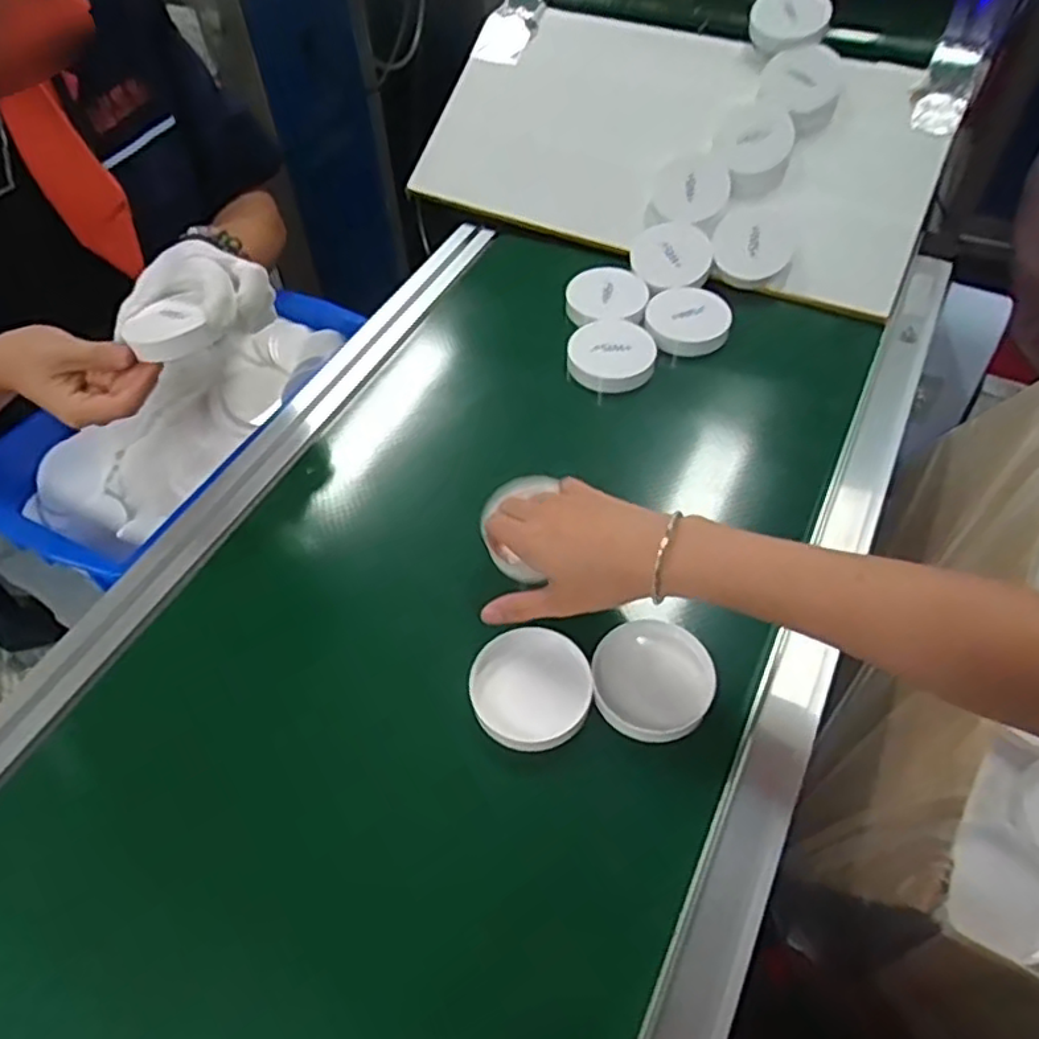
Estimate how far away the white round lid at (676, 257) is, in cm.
72.3
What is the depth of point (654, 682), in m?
0.479
